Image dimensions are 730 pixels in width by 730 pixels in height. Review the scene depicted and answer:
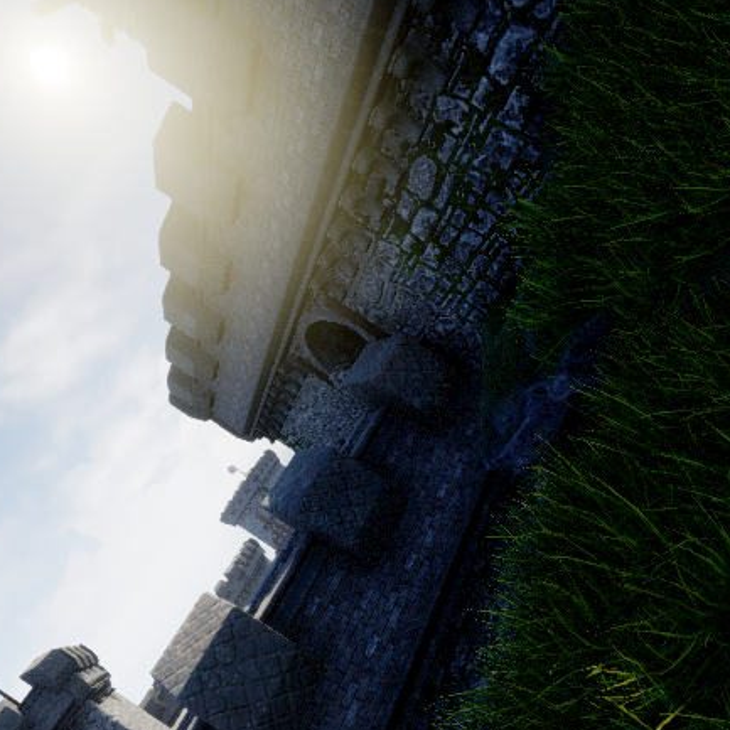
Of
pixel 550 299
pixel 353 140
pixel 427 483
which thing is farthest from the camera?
pixel 427 483

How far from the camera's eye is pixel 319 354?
15.9 metres

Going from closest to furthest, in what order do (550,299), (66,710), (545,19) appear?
(550,299) < (545,19) < (66,710)

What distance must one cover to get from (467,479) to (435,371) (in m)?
2.30

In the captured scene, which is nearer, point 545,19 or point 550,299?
point 550,299

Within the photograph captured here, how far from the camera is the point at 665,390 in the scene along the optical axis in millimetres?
3921

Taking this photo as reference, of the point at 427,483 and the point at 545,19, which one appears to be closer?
the point at 545,19

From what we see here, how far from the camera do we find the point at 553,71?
6135mm

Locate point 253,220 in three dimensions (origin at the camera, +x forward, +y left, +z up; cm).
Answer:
(1146, 240, 318)

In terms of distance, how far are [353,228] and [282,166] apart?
1.88 metres

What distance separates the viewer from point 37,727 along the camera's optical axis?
3106cm

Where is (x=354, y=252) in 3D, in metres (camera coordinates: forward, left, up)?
(11.39, 0.21, 2.47)

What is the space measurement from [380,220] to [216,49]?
394cm

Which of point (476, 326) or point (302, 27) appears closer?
point (302, 27)

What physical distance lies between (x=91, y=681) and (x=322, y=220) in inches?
1402

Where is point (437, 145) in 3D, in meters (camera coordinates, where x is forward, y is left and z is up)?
(8.35, -1.17, 3.56)

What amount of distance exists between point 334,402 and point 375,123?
10644mm

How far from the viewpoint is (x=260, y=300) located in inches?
550

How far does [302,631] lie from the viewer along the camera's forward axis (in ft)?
31.0

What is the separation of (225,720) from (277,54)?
980 centimetres

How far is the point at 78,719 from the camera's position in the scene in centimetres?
3200

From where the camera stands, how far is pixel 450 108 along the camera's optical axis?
25.4ft

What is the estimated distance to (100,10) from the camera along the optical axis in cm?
1576
